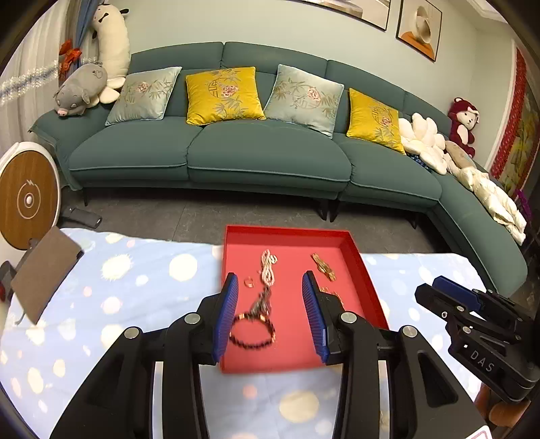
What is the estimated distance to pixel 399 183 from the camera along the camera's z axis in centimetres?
89.1

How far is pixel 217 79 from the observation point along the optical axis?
0.92m

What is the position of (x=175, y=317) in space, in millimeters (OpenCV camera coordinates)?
(-141, 134, 267)

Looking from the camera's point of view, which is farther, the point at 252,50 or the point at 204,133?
the point at 252,50

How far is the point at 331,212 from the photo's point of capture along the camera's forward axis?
1118mm

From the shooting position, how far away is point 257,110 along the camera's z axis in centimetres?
100.9

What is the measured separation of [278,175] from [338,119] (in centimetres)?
67.4

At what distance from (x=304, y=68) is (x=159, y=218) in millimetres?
1278

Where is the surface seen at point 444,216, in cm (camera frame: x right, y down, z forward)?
(101.6, -6.3, 91.2)

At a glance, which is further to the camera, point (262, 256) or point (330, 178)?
point (330, 178)

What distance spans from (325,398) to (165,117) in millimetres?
1314

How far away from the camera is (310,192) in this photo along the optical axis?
3.089 ft

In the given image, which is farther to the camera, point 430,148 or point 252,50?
point 430,148

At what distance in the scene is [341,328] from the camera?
0.251ft

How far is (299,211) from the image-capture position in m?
1.14

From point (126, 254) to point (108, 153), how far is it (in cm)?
69.5

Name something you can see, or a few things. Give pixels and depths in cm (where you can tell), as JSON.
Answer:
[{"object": "black bead bracelet", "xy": [251, 333]}, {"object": "pearl necklace", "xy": [267, 267]}, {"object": "gold watch", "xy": [323, 267], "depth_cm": 37.5}, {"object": "brown card", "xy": [44, 270]}, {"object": "red tray", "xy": [290, 233], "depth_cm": 38.4}, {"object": "bracelet tassel", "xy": [260, 304]}]

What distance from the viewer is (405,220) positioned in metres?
1.27
